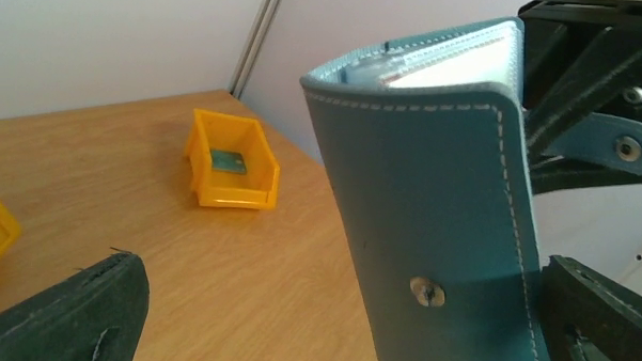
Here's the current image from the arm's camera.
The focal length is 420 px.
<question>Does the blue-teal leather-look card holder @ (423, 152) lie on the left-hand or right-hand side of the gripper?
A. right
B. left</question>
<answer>A</answer>
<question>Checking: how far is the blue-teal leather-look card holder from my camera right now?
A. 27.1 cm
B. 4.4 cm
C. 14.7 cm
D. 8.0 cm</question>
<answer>D</answer>
